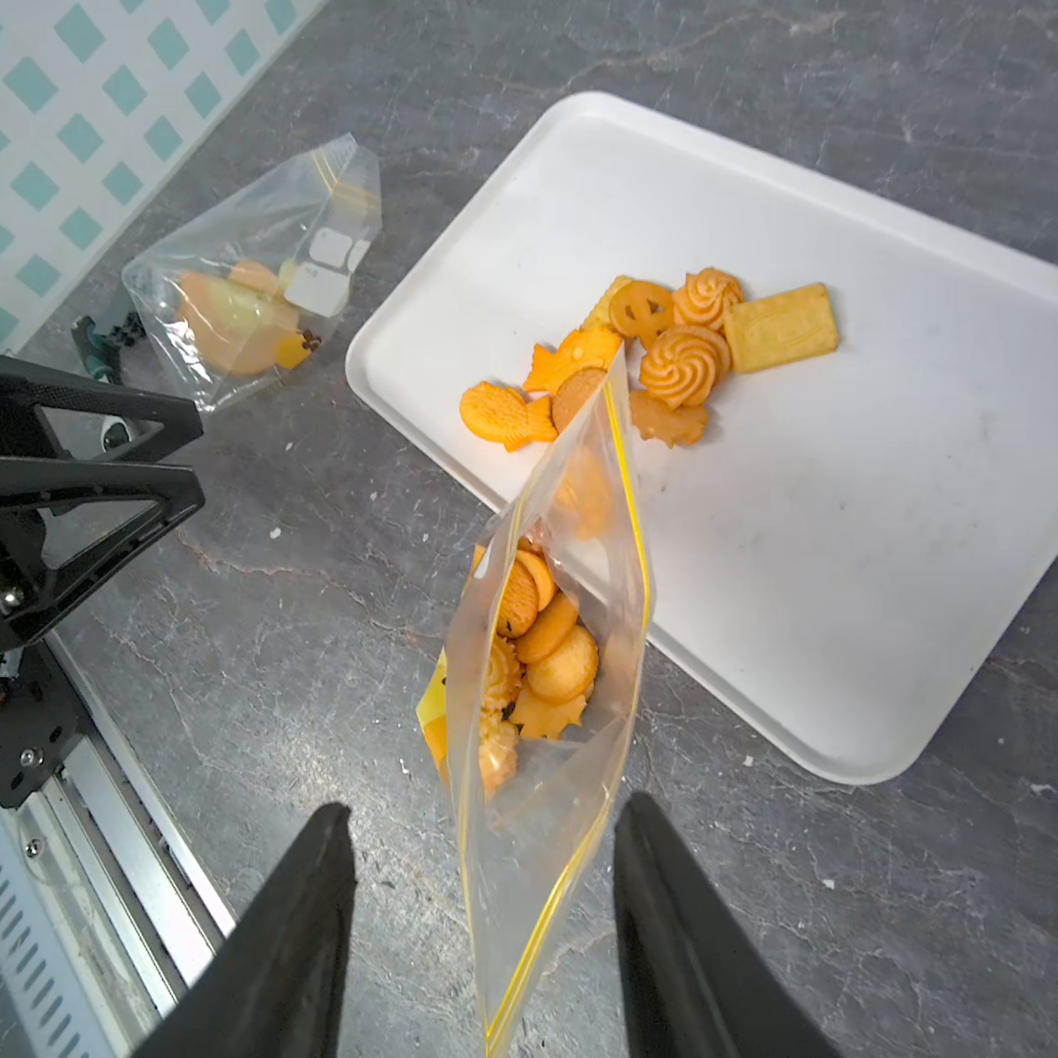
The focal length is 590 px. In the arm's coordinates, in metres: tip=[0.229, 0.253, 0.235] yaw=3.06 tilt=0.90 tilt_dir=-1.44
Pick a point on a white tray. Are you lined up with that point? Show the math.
White tray: at (891, 479)
Spot straight below the gripper: (592, 808)
Error right in the picture: about 0.163 m
Error up in the picture: about 0.146 m
Picture right, in the arm's axes = (cos(yaw), sin(yaw)) = (cos(3.06), sin(3.06)) = (-0.997, 0.082)
Picture up, in the arm's axes = (-sin(yaw), cos(yaw)) = (-0.082, -0.997)
Move = error right * picture right + error up * picture up = 0.163 * (-0.997, 0.082) + 0.146 * (-0.082, -0.997) = (-0.174, -0.132) m
Target = tip + move = (0.229, 0.253) + (-0.174, -0.132) = (0.055, 0.121) m
Distance to move = sqrt((-0.174)^2 + (-0.132)^2) = 0.218 m
Lined up (within 0.02 m)? 0.218 >= 0.02, so no
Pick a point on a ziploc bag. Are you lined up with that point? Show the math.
Ziploc bag: at (239, 288)
Spot straight below the gripper: (592, 808)
Error right in the picture: about -0.197 m
Error up in the picture: about 0.280 m
Picture right, in the arm's axes = (cos(yaw), sin(yaw)) = (cos(3.06), sin(3.06)) = (-0.997, 0.082)
Picture up, in the arm's axes = (-sin(yaw), cos(yaw)) = (-0.082, -0.997)
Move = error right * picture right + error up * picture up = -0.197 * (-0.997, 0.082) + 0.280 * (-0.082, -0.997) = (0.173, -0.295) m
Target = tip + move = (0.229, 0.253) + (0.173, -0.295) = (0.402, -0.042) m
Distance to move = sqrt(0.173^2 + (-0.295)^2) = 0.342 m
Lined up (within 0.02 m)? 0.342 >= 0.02, so no
